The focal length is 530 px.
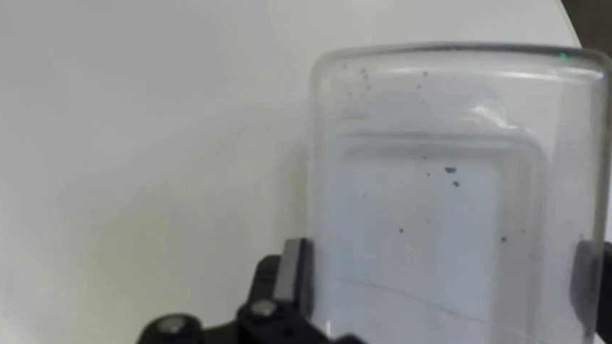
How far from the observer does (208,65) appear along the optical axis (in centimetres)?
25.9

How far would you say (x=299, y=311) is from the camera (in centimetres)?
12.2

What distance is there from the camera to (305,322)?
113 millimetres

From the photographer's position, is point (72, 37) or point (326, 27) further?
point (72, 37)

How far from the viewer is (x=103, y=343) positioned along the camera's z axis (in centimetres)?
27.7

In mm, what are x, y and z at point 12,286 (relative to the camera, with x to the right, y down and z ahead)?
(-152, 60, 283)

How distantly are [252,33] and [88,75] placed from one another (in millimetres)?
84

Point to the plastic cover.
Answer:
(456, 195)

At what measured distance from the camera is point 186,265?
0.267 meters

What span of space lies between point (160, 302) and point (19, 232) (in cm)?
8.1

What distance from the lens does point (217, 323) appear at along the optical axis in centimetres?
26.6

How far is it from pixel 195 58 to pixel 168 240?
0.090 meters

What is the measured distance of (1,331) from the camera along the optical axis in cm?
28.5

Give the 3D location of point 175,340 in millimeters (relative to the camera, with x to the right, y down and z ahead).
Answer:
(-26, 34, 107)

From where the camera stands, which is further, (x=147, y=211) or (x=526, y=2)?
(x=147, y=211)

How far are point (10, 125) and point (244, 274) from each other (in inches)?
5.46

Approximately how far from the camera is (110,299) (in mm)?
275

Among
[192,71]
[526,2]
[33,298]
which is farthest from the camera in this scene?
[33,298]
